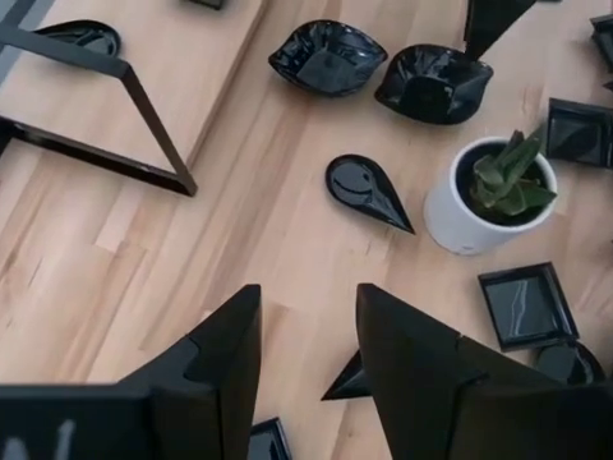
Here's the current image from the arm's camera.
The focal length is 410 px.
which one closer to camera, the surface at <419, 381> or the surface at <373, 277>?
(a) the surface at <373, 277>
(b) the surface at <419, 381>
b

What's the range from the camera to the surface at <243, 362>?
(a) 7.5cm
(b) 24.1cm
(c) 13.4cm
a

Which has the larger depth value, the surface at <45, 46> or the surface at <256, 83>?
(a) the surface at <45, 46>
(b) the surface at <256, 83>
b

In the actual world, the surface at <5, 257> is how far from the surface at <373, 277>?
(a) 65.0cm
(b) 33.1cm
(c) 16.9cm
b

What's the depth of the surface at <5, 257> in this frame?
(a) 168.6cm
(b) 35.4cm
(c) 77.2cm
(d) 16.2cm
b

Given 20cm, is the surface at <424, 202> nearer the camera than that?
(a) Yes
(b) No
b

